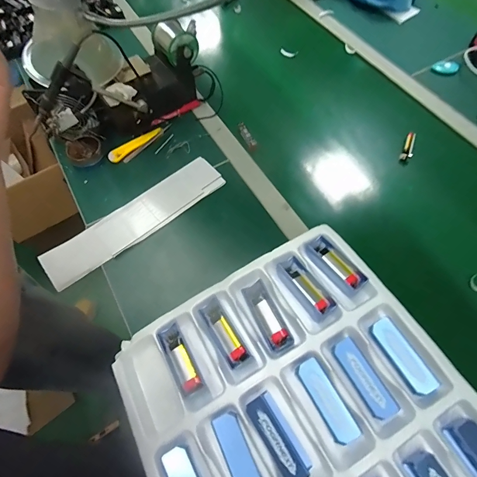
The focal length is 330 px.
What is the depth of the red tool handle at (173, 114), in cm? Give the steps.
Opposite edges: (151, 125), (201, 101)
True size parallel to the image plane ≈ 12.1 cm
Size in pixels = √((201 − 151)² + (125 − 101)²) = 55 px
Depth = focal length × true size ÷ size in pixels = 330 × 12.1 ÷ 55 = 72.6 cm
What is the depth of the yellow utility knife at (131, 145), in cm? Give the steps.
Opposite edges: (108, 160), (162, 129)
True size parallel to the image plane ≈ 12.7 cm
Size in pixels = √((162 − 108)² + (160 − 129)²) = 62 px
Depth = focal length × true size ÷ size in pixels = 330 × 12.7 ÷ 62 = 67.6 cm
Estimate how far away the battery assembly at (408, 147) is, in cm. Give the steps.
Opposite edges: (414, 132), (403, 162)
True size parallel to the image plane ≈ 6.4 cm
Size in pixels = √((414 − 403)² + (162 − 132)²) = 32 px
Depth = focal length × true size ÷ size in pixels = 330 × 6.4 ÷ 32 = 66.0 cm
